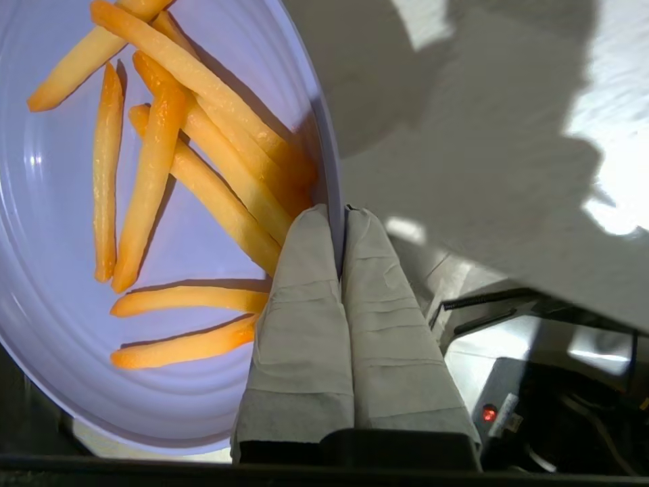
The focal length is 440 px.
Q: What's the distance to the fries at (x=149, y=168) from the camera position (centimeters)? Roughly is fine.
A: 16 centimeters
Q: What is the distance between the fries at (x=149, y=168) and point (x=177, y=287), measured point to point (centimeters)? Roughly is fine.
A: 5 centimeters
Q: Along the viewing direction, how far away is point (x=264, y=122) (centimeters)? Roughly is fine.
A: 15 centimeters
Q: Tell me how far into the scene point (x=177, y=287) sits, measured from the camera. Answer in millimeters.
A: 178 millimeters
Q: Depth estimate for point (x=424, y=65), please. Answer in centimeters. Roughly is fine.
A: 24 centimeters
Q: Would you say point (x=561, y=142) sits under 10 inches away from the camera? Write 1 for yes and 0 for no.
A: 1
